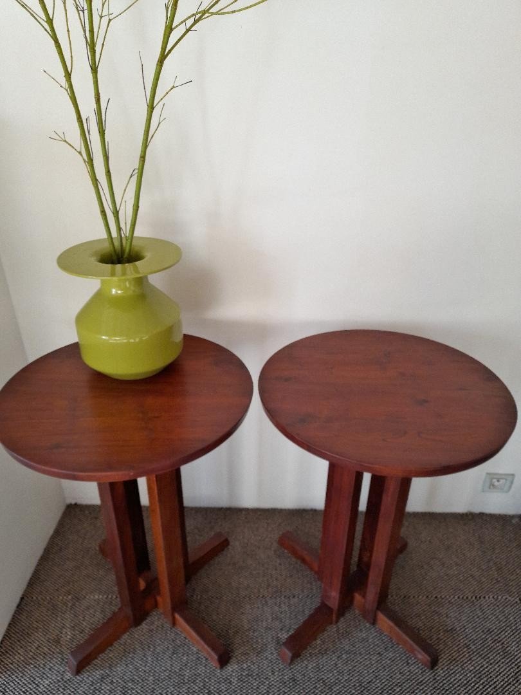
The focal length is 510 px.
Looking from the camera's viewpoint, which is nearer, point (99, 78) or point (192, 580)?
point (99, 78)

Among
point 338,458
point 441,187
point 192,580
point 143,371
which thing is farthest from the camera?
point 192,580

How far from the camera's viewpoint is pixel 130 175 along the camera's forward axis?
1409mm

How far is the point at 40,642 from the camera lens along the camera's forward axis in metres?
1.50

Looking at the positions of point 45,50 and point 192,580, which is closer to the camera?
point 45,50

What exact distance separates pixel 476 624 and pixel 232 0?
1842 mm

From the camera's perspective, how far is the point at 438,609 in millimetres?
1606

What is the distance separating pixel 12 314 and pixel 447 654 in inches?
64.9

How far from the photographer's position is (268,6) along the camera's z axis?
4.00 ft

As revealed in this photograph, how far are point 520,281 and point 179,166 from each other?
1053 mm

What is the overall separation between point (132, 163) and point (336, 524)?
1129mm

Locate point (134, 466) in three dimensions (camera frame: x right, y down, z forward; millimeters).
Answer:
(-242, 228, 987)

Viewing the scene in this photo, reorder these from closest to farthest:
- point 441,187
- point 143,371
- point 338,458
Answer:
point 338,458 → point 143,371 → point 441,187

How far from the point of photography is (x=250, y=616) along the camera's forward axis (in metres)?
1.58

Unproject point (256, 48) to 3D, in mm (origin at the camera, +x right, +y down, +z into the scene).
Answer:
(-9, -735, 1264)

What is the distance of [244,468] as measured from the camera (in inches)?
73.4

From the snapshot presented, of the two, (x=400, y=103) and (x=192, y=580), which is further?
(x=192, y=580)

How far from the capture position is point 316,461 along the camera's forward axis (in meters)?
1.84

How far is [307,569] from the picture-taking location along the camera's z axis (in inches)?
68.1

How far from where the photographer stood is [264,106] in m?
1.33

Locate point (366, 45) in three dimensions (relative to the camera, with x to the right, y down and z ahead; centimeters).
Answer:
(26, -74, 126)

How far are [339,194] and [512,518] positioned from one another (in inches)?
54.4

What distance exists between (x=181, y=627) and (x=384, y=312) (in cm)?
112
